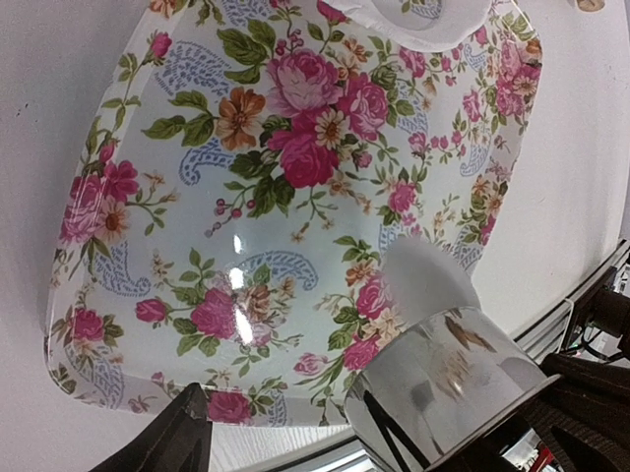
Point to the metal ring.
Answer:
[444,383]

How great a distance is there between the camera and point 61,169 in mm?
103

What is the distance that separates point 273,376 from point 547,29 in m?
0.336

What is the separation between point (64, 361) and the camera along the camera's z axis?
0.111 meters

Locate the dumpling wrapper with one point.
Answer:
[422, 275]

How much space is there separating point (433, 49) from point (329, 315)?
144 mm

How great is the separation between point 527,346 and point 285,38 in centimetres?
35.9

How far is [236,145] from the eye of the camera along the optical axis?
0.127m

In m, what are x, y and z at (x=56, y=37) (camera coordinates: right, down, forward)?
(-0.095, -0.073, 0.088)

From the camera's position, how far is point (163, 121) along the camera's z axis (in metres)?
0.114

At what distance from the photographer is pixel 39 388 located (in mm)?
116

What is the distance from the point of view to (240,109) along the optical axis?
12.4cm

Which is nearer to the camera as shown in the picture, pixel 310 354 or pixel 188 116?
pixel 188 116

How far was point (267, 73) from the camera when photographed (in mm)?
124

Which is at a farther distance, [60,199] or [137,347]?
[137,347]

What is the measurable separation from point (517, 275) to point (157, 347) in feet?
0.914

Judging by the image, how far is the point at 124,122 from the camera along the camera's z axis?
106 millimetres

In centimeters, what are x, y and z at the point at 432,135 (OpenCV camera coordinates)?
(6.7, -5.1, 16.6)

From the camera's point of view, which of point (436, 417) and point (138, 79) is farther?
point (138, 79)
